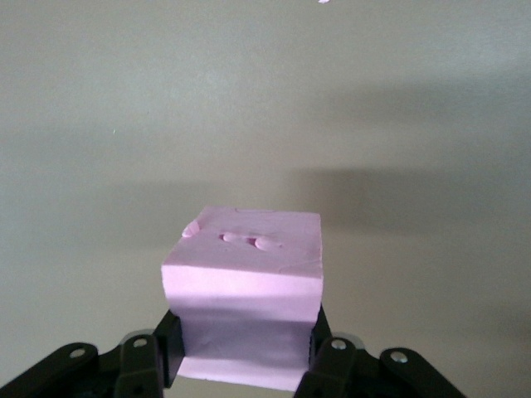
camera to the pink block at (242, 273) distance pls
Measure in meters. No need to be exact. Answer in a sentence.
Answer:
The distance between the lens and the pink block at (242, 273) is 0.12 m.
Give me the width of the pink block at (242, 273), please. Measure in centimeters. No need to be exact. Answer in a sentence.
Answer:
The pink block at (242, 273) measures 6 cm across.
